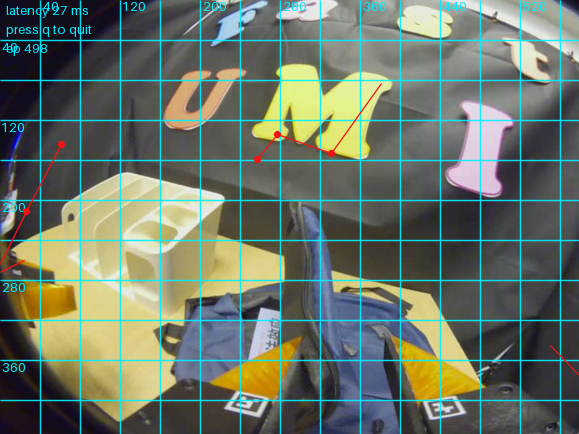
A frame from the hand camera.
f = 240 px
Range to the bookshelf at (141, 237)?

~14.4 in.

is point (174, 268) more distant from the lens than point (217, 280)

No.

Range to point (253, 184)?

~27.8 in.

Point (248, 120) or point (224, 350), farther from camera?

Point (248, 120).

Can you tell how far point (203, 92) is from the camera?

~30.3 in.

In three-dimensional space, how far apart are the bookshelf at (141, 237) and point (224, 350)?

~9.9 in.

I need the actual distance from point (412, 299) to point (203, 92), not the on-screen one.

~41.9 in.

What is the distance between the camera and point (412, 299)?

~22.7 in.

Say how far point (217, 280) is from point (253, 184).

~12.8 in.

